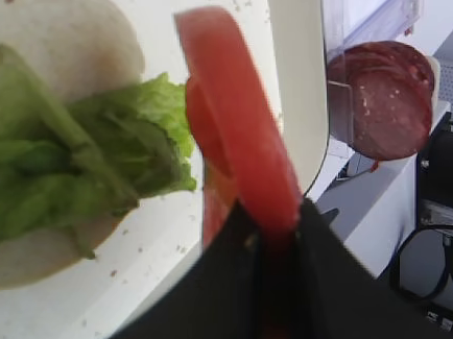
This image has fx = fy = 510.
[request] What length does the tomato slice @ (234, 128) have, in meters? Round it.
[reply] 0.05 meters.
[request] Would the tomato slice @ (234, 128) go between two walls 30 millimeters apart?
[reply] yes
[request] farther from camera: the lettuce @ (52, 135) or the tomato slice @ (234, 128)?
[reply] Probably the lettuce.
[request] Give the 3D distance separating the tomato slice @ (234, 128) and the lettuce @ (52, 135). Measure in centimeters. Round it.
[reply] About 6 centimeters apart.
